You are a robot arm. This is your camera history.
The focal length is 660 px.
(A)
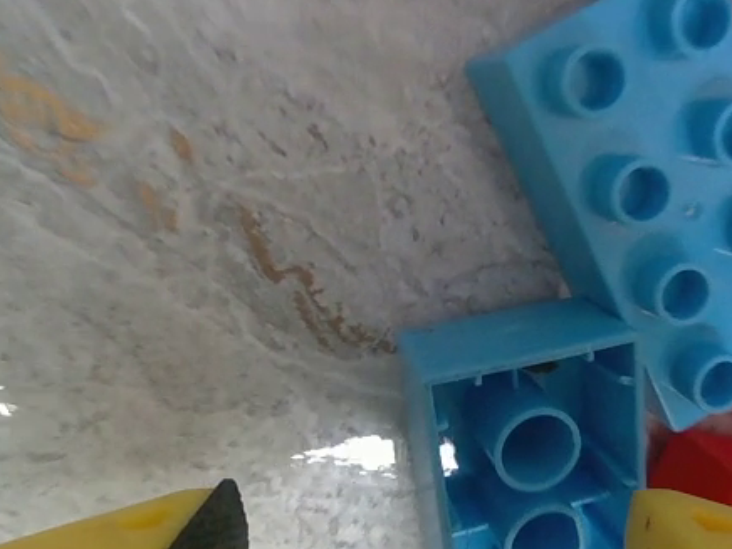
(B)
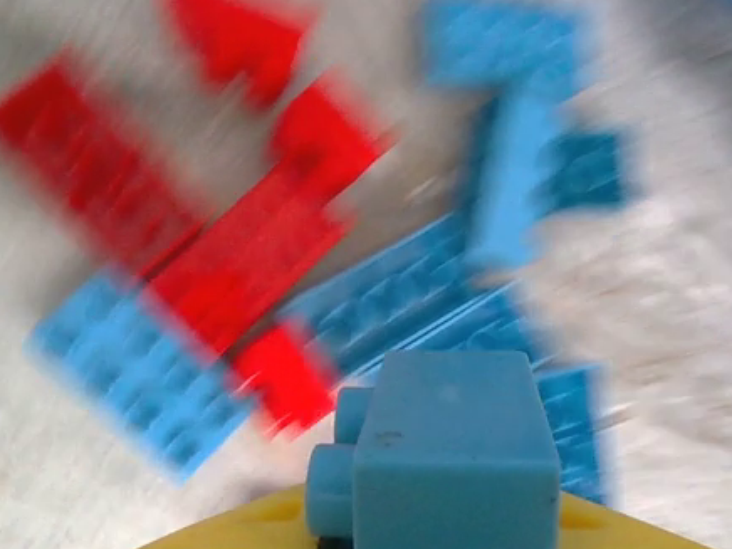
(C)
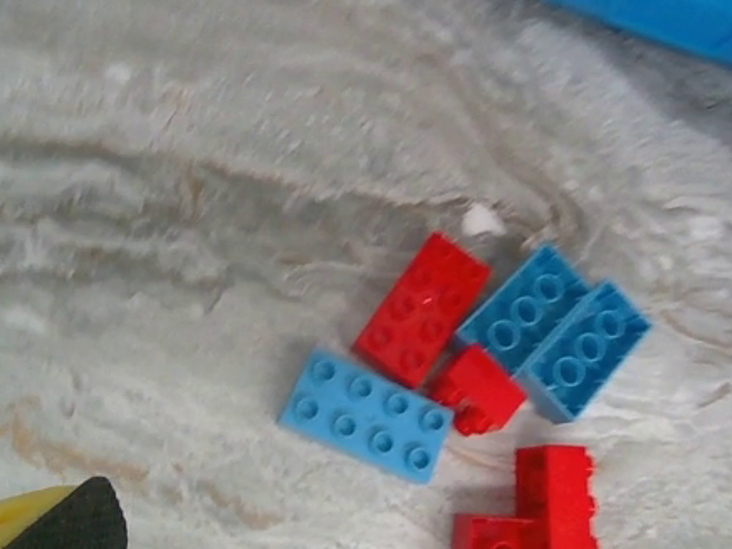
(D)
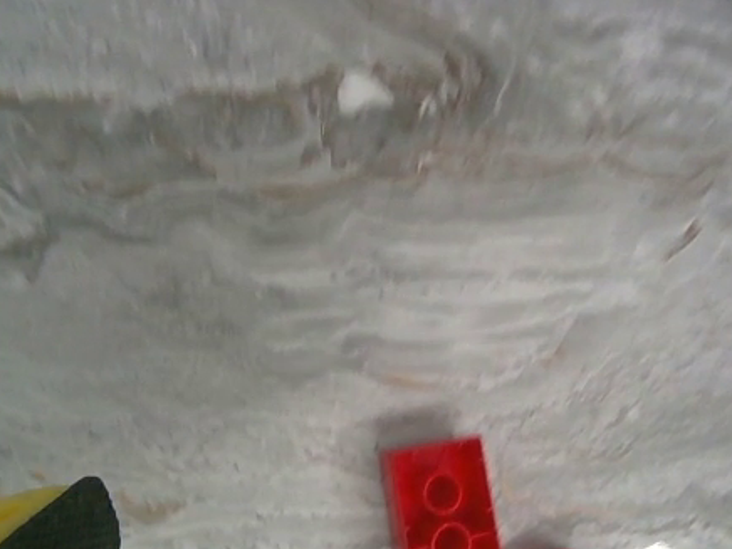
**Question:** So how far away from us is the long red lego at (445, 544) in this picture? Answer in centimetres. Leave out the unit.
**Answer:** 21.1

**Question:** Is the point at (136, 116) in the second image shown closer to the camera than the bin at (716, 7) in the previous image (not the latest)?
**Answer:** Yes

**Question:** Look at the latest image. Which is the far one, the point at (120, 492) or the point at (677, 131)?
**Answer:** point at (677, 131)

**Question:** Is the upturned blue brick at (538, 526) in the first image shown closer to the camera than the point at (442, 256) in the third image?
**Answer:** Yes

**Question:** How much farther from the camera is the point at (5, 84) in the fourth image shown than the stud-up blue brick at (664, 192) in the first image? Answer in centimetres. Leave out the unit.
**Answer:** 15.3

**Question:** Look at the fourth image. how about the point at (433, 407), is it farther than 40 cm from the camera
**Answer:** No

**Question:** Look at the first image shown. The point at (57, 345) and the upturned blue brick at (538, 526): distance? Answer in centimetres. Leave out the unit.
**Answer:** 7.8

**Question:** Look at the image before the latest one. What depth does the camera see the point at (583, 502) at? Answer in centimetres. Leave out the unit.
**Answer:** 25.7

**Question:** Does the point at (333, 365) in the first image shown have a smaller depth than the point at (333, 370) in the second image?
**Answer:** Yes

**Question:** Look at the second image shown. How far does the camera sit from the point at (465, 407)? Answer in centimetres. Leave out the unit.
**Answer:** 6.6

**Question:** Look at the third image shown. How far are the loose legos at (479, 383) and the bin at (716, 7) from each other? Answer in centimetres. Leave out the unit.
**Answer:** 23.4

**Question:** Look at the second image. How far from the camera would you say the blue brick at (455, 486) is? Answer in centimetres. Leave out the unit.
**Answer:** 5.6

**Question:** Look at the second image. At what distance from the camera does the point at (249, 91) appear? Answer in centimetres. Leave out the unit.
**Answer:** 22.9

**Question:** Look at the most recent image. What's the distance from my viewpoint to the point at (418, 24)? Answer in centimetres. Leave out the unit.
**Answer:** 27.1

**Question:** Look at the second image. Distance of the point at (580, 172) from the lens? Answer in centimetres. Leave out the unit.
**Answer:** 24.4

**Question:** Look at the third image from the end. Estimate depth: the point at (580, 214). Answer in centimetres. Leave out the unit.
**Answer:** 26.8

